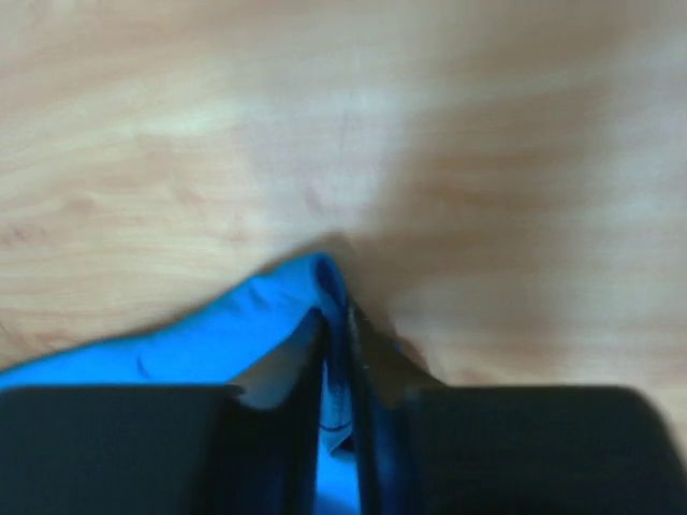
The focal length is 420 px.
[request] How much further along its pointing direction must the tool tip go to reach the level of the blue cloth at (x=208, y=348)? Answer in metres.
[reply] 0.008 m
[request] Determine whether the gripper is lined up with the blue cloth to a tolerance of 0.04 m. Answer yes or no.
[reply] no
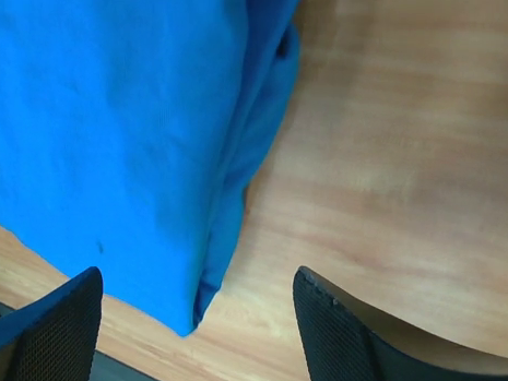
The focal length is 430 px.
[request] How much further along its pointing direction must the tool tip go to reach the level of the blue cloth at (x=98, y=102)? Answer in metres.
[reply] 0.041 m
